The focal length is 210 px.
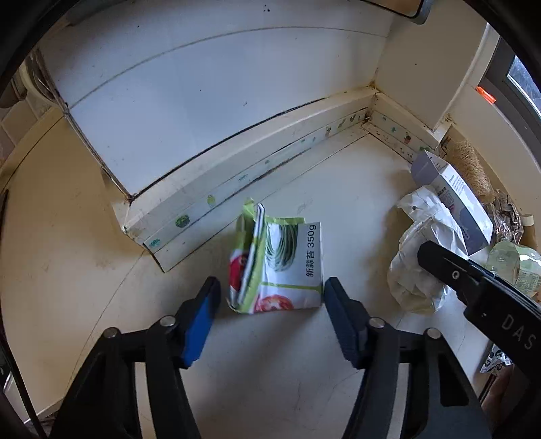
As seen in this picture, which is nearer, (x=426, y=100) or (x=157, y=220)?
(x=157, y=220)

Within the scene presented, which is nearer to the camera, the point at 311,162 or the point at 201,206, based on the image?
the point at 201,206

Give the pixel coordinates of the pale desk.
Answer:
[84,236]

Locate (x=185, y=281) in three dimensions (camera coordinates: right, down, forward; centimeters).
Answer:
(-5.4, 3.4, 12.4)

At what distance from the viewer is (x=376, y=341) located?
0.210 ft

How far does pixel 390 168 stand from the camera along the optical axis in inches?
6.92

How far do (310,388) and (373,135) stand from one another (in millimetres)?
244

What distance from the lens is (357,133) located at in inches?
7.59

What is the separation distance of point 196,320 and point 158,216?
0.223ft

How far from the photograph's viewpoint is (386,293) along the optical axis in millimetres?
125

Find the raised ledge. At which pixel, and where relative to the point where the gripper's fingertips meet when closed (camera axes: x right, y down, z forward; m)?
[216,188], offset (-0.035, -0.062, 0.004)

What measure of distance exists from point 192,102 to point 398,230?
16.9 centimetres

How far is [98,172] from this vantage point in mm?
163

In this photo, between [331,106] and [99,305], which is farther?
[331,106]

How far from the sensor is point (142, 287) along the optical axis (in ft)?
0.394

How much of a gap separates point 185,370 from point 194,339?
0.178 ft

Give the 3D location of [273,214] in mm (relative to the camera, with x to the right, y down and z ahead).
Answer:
(3, -10, 148)

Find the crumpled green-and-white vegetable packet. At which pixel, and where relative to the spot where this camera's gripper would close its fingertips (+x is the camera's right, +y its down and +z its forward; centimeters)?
[276, 266], offset (0.5, -1.3, -1.2)

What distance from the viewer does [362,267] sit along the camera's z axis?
0.436 ft

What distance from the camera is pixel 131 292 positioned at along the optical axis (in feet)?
0.386
